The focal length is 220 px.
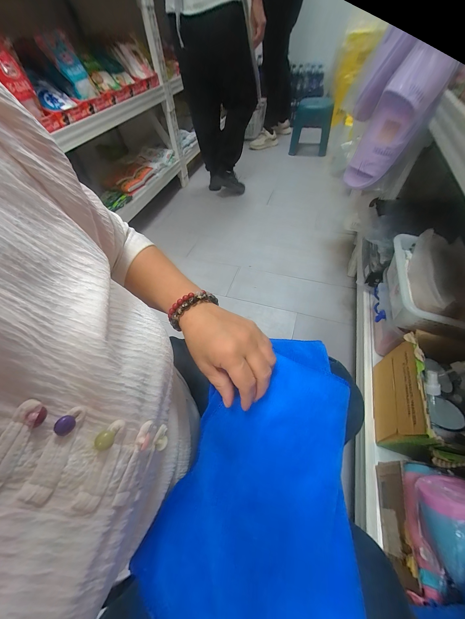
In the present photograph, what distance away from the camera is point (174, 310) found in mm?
278

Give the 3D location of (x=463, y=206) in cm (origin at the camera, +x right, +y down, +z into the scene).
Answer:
(50.4, -22.5, 48.6)

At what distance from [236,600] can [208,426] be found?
0.143m

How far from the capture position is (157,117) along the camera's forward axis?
141.2cm

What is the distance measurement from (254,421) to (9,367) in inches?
9.57

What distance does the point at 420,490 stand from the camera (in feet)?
1.009

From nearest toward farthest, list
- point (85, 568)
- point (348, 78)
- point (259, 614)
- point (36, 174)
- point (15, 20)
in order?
point (85, 568) < point (36, 174) < point (259, 614) < point (15, 20) < point (348, 78)

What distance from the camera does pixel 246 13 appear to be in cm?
103.2

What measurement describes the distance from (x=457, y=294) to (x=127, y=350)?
56.4cm

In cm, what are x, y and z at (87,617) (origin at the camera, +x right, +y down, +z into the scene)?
(-8.8, 18.9, 13.6)

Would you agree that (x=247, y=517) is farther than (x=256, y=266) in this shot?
No

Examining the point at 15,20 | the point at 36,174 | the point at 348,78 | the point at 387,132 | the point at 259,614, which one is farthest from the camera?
the point at 348,78

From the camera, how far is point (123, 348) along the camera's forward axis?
7.56 inches

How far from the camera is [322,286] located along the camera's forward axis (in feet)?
3.215

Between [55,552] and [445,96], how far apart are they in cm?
89.4

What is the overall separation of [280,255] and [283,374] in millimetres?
924

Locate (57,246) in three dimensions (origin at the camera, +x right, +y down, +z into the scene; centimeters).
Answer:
(-13.5, -4.8, 17.2)

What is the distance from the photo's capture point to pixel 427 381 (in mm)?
399

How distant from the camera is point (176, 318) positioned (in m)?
0.276

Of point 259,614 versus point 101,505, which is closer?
point 101,505

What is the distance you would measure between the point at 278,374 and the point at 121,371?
0.644 ft

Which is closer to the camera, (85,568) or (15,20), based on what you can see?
(85,568)

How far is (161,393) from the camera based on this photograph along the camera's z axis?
8.27 inches
